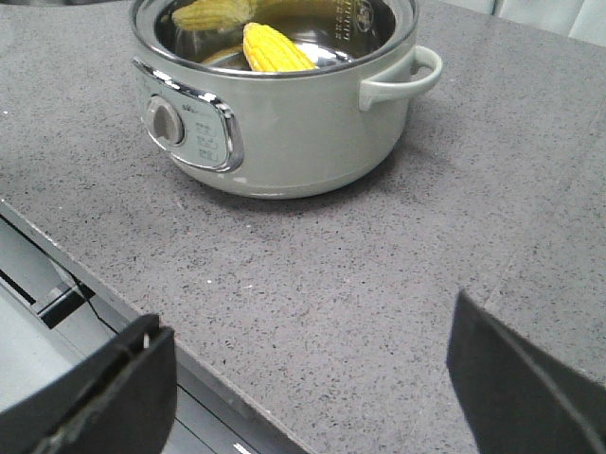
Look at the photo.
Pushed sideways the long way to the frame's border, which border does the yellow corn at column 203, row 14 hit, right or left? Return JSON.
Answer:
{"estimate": "right"}
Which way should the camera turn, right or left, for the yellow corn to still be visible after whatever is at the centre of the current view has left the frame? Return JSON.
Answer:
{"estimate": "left"}
